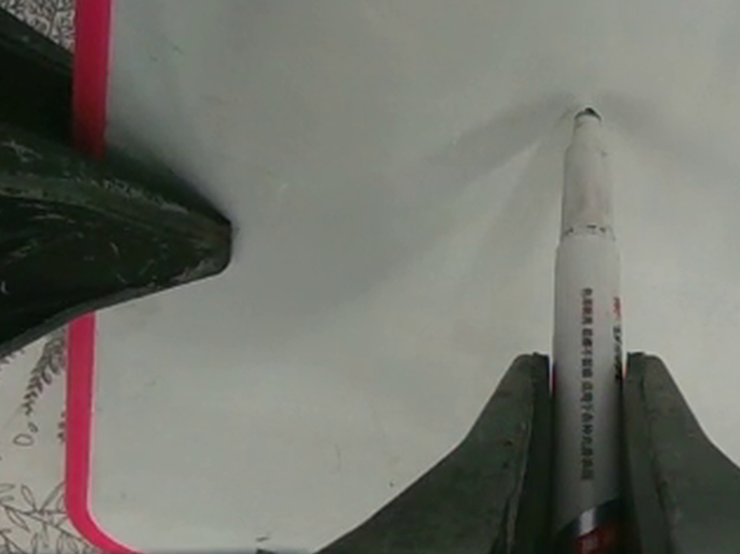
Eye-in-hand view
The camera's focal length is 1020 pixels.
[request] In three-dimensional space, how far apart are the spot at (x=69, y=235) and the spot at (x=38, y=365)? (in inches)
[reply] About 5.8 inches
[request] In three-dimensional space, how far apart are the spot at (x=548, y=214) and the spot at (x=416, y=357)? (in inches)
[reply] About 2.0 inches
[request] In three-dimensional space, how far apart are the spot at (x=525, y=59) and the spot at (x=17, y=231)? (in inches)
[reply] About 3.5 inches
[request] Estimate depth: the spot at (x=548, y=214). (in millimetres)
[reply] About 197 millimetres
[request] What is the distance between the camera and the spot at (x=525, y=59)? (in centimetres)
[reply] About 17.6 centimetres
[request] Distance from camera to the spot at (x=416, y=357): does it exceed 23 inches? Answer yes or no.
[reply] No
